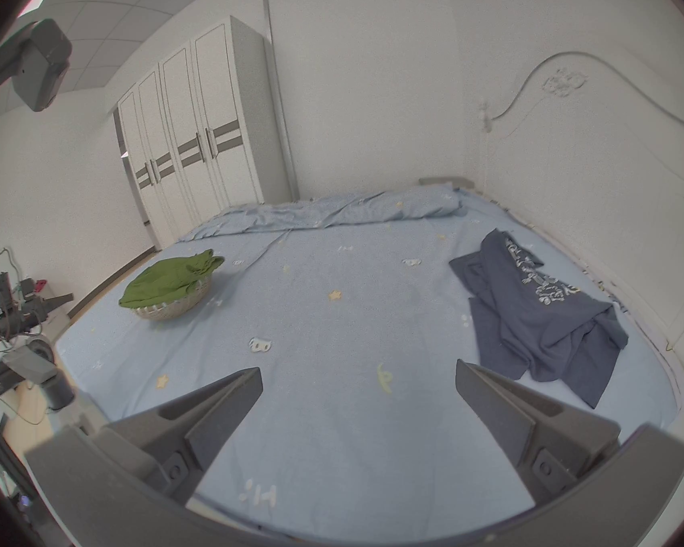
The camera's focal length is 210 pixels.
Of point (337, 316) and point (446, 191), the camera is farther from point (446, 191).
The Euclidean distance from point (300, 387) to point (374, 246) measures forty-nine centimetres.
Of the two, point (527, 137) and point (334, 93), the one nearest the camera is point (527, 137).
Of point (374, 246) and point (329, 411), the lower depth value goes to point (329, 411).
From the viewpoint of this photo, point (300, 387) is thirty centimetres away.
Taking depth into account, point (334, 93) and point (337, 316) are one hundred eighty-four centimetres apart.
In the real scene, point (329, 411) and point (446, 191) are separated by one hundred one centimetres, point to point.
